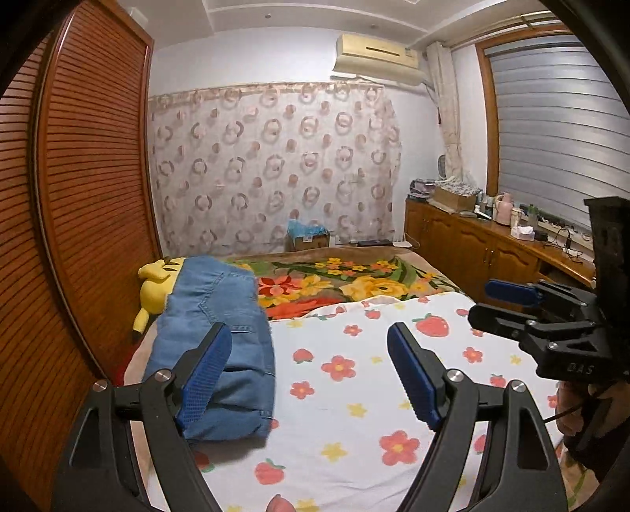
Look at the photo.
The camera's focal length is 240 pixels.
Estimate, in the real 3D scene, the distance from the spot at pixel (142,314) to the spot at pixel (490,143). ~2.27 meters
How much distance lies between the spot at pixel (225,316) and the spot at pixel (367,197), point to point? ~1.83 meters
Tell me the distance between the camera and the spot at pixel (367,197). ~1.90 meters
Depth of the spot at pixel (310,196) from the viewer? ~1.84 meters
